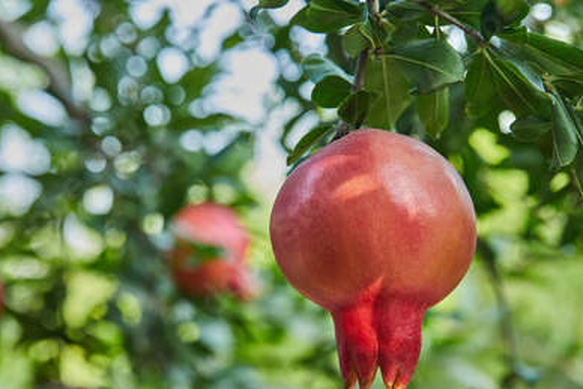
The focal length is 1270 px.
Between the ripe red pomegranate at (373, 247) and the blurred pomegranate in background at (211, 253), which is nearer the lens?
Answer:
ripe red pomegranate
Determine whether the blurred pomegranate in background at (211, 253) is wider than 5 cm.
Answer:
Yes
